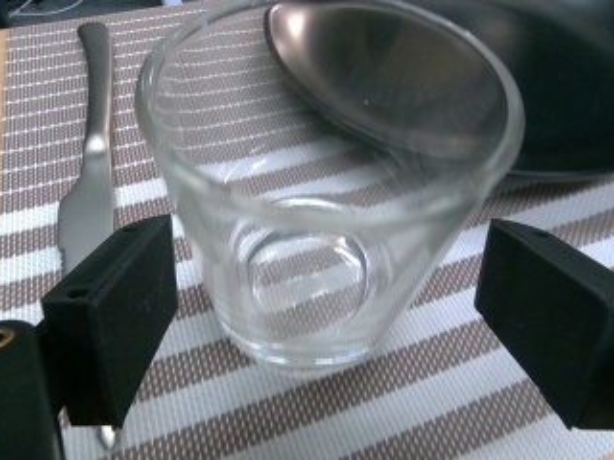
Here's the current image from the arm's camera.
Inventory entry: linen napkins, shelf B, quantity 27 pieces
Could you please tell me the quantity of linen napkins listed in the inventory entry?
27 pieces
please estimate depth for the knife seen at [89, 152]
Maybe 0.174 m.
what depth is the spot at pixel [309, 242] at
Maybe 0.159 m.
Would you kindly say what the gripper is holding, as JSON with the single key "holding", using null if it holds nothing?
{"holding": null}
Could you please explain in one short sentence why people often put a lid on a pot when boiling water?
A lid keeps the heat in, so the water boils sooner.
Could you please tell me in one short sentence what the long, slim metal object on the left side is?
It is a table knife.
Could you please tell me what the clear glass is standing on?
A striped placemat
